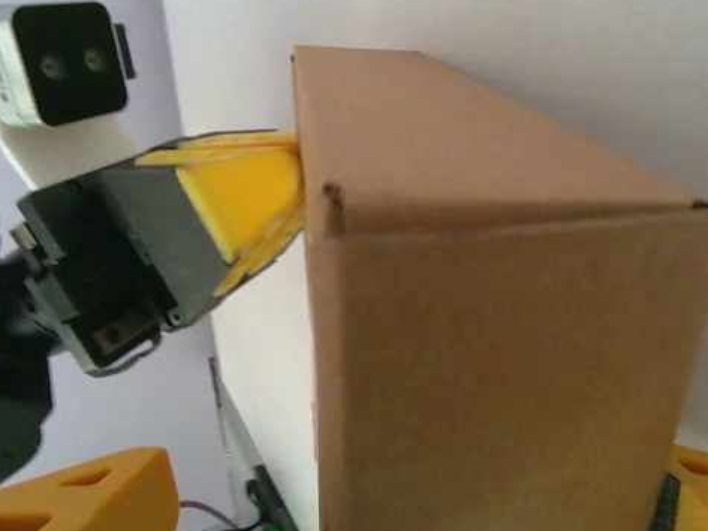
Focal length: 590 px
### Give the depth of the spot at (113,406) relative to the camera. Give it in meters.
About 0.765 m from the camera.

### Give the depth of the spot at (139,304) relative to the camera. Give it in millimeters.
I'd estimate 212 mm.

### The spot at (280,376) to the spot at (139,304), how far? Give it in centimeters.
They're about 26.2 cm apart.

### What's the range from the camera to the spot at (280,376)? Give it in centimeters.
46.3 cm from the camera.

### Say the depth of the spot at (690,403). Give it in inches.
Around 4.7 in.

